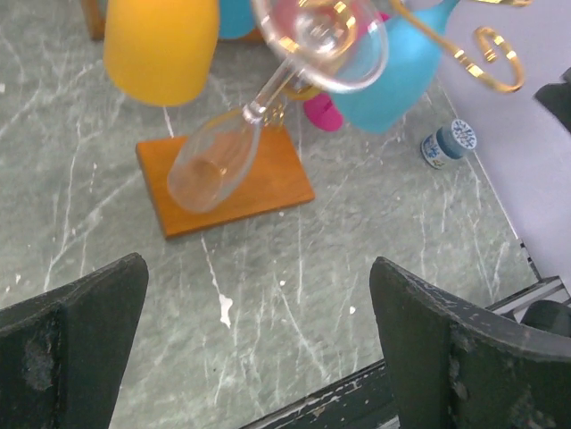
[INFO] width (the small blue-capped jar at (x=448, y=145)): 6.0 cm
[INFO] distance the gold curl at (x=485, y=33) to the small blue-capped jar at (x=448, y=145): 45.7 cm
